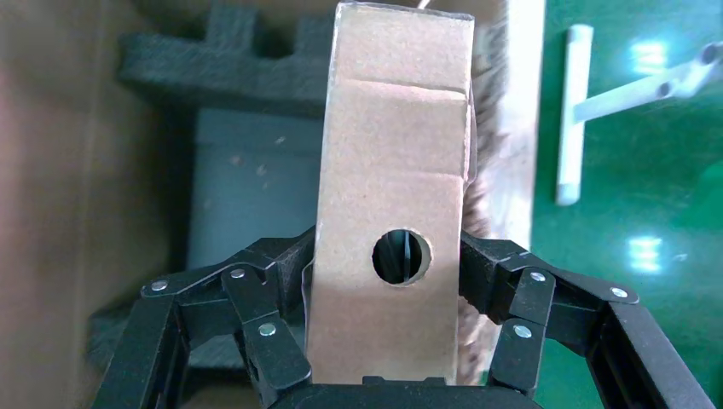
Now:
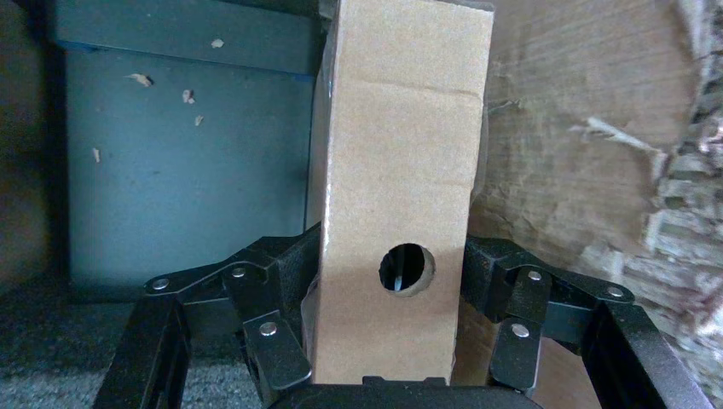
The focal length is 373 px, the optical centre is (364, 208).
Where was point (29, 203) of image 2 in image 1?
[169, 231]
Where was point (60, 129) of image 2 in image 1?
[189, 189]
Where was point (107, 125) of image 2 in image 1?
[214, 187]
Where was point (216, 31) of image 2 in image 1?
[280, 133]
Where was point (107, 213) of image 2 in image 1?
[208, 240]
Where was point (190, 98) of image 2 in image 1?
[263, 170]
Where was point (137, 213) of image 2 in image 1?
[225, 241]
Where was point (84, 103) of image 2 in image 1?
[203, 174]
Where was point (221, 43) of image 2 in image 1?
[283, 139]
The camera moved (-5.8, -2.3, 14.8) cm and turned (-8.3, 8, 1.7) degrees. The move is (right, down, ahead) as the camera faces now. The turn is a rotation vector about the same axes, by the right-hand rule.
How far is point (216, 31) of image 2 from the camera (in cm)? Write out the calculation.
Match in image 1: (280, 133)
Lens distortion: small
Corrected for the turn = (280, 133) rotated by (8.3, -8, -1.7) degrees = (215, 73)
Disparity in y = 73 - 31 = 42 px
Pixels from centre = 73 - 208 = -135 px
Depth = (focal length * move down - pixels from centre * move ahead) / disparity = (373 * (-2.3) - (-135) * 14.8) / 42 = (-857.9 - (-1998)) / 42 = 1140.1 / 42 = 27.1 cm
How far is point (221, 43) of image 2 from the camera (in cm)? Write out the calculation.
Match in image 1: (283, 139)
Lens distortion: small
Corrected for the turn = (283, 139) rotated by (8.3, -8, -1.7) degrees = (219, 80)
Disparity in y = 80 - 43 = 37 px
Pixels from centre = 80 - 208 = -128 px
Depth = (focal length * move down - pixels from centre * move ahead) / disparity = (373 * (-2.3) - (-128) * 14.8) / 37 = (-857.9 - (-1894.4)) / 37 = 1036.5 / 37 = 28.0 cm
